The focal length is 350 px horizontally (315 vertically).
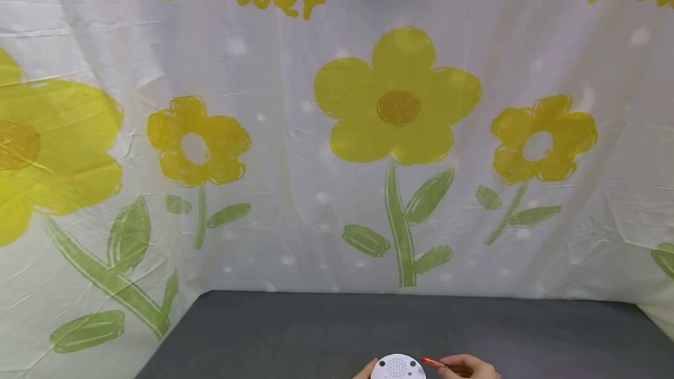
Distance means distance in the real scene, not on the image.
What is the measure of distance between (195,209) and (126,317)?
0.771 ft

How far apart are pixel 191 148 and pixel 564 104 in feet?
2.12

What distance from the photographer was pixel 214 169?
0.66 meters

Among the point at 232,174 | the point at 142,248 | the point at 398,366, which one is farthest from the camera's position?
the point at 232,174

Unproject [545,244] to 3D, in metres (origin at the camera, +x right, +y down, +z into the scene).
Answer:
(0.443, 0.129, 0.705)

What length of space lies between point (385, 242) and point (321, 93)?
36.0cm

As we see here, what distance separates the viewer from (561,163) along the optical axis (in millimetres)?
619

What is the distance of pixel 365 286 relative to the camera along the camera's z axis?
0.81 m

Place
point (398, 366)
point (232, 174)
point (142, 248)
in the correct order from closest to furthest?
1. point (398, 366)
2. point (142, 248)
3. point (232, 174)

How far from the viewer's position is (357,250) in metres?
0.75

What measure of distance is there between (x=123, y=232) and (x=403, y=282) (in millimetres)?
557

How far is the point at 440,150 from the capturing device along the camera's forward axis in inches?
25.06

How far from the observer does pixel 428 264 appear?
76.9cm

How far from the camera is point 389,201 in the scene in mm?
702

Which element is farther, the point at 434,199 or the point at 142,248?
the point at 434,199

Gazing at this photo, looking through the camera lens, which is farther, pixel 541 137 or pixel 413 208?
pixel 413 208

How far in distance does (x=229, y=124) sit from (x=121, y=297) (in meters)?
0.36

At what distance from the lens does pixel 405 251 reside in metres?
0.76

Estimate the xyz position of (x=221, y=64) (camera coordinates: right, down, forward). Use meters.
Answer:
(-0.175, -0.212, 0.577)

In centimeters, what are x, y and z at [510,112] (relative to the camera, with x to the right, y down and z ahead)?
(30.4, -14.9, 60.3)

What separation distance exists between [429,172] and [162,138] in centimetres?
47.3

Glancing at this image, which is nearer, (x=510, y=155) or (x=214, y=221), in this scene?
(x=510, y=155)

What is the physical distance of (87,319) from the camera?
0.53m
